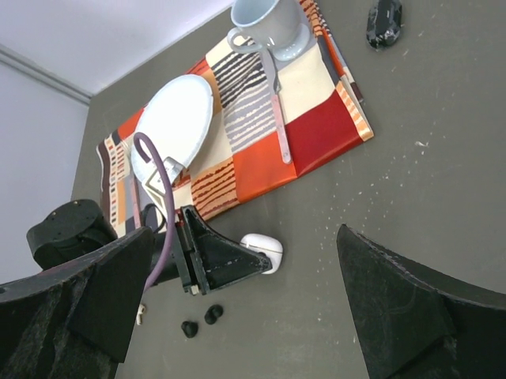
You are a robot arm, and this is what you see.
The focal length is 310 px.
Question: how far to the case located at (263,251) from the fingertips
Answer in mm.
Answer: 238 mm

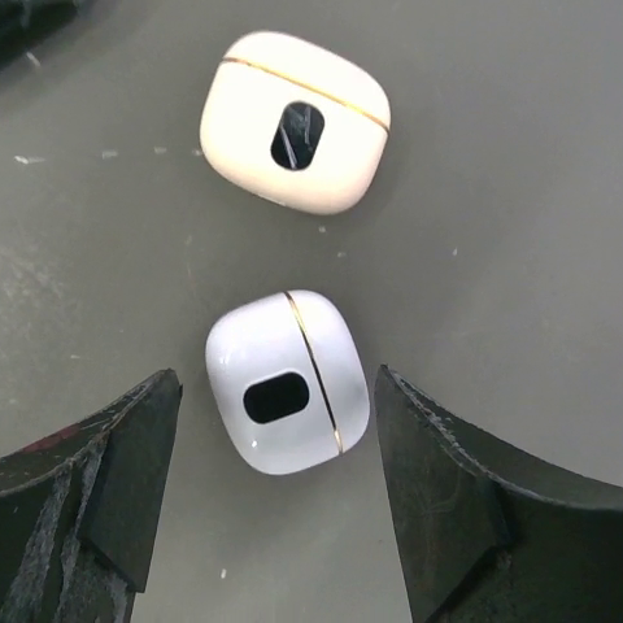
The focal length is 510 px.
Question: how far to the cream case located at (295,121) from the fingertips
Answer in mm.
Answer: 74 mm

